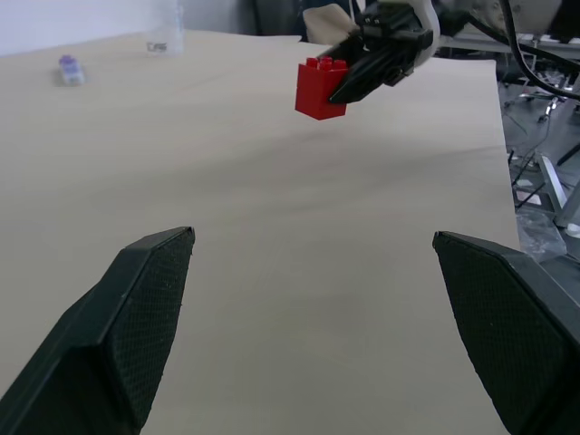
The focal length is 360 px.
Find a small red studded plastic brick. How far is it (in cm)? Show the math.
Pixel: (321, 76)
Edges: (320, 120), (322, 58)
Span in the image = sqrt((322 - 320)^2 + (120 - 58)^2) = 62 px
Physical span ≈ 4.8 cm
Distance from the camera = focal length * physical span / span in the image = 360 * 4.8 / 62 = 27.9 cm
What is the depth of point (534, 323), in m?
0.063
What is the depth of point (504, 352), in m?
0.070
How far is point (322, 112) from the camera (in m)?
0.298
